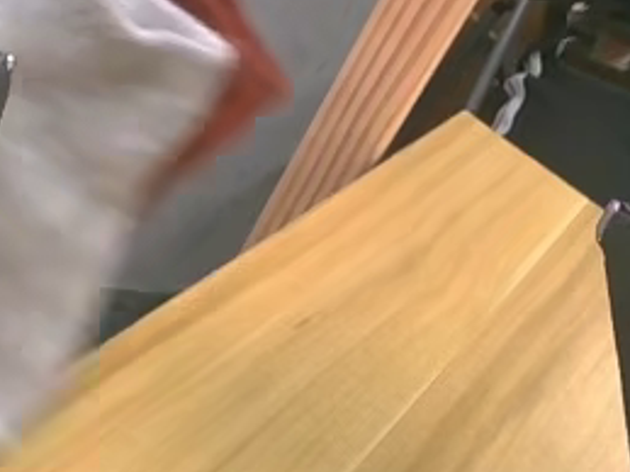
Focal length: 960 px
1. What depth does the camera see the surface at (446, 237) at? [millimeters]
521
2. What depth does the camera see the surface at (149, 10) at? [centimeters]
19.8
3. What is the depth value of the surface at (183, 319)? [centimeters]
41.4
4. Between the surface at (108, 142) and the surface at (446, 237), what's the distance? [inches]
12.6
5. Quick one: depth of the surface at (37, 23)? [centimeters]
19.9
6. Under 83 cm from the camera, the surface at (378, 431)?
Yes
